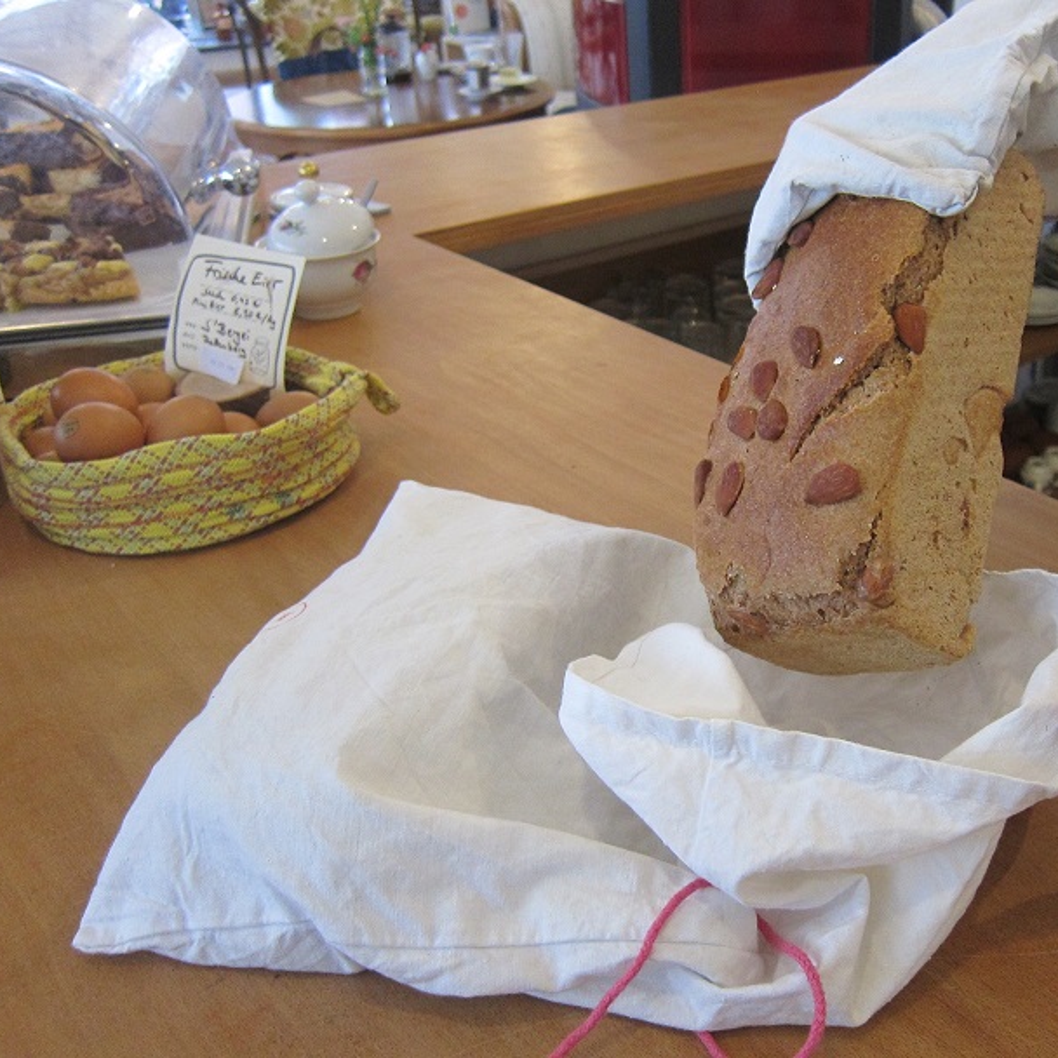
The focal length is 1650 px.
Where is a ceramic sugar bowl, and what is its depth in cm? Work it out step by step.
Pixel: (326, 251)
Endpoints: (310, 180), (341, 315)
Apparent size = √((341 − 310)² + (315 − 180)²) = 139 px
True size ≈ 10.4 cm
Depth = focal length × true size ÷ apparent size = 1650 × 10.4 ÷ 139 = 123.5 cm
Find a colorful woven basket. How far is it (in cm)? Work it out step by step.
Pixel: (190, 470)
Endpoints: (16, 505), (395, 408)
Apparent size = √((395 − 16)² + (505 − 408)²) = 391 px
True size ≈ 22.6 cm
Depth = focal length × true size ÷ apparent size = 1650 × 22.6 ÷ 391 = 95.4 cm
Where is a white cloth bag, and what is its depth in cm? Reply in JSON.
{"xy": [589, 780], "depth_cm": 73.8}
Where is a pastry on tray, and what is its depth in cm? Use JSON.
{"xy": [56, 274], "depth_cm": 117.0}
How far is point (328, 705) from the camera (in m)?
0.734
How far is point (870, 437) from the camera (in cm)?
73.2
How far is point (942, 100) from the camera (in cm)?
78.3
